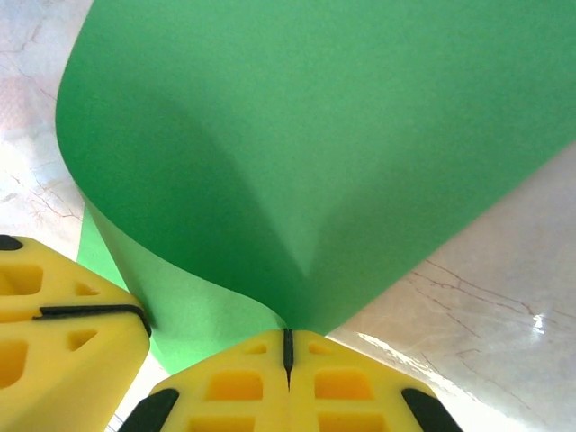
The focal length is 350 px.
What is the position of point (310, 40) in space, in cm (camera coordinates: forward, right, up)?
(6.8, 0.5, 3.4)

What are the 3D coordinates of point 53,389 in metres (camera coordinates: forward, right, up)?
(0.065, -0.043, -0.032)

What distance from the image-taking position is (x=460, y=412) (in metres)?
0.086

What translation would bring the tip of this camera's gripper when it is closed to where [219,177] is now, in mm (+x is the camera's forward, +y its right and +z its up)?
(1, -19, 46)

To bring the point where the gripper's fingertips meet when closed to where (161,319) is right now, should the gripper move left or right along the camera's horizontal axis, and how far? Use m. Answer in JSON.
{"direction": "left", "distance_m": 0.038}

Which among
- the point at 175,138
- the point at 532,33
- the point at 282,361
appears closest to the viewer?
the point at 532,33

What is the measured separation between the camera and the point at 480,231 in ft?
0.217

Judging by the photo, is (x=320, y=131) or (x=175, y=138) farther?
(x=175, y=138)

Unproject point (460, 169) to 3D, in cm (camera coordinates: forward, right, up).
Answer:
(6.4, 3.2, 0.9)

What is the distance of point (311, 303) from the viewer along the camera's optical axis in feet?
0.309

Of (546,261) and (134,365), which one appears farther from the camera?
(134,365)

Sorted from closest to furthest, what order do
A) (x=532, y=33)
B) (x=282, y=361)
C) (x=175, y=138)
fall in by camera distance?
(x=532, y=33) < (x=282, y=361) < (x=175, y=138)

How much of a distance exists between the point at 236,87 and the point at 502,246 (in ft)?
0.211

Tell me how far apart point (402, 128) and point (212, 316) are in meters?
0.073

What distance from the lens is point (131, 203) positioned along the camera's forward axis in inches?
4.53

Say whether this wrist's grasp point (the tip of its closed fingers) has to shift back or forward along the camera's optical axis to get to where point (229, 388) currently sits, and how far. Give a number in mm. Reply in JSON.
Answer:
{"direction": "back", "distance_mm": 21}

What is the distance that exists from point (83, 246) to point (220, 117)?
105 mm

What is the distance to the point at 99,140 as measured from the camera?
0.112 meters

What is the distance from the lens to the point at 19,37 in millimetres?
117

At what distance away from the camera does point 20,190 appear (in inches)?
6.57

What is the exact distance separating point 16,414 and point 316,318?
65 millimetres

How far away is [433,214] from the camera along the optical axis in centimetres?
6.9

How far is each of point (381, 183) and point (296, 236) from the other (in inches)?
1.01

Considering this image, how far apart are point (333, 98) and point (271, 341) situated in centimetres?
5.6

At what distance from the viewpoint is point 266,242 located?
3.68 inches

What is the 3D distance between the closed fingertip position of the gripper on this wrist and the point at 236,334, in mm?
18

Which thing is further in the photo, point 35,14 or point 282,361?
point 35,14
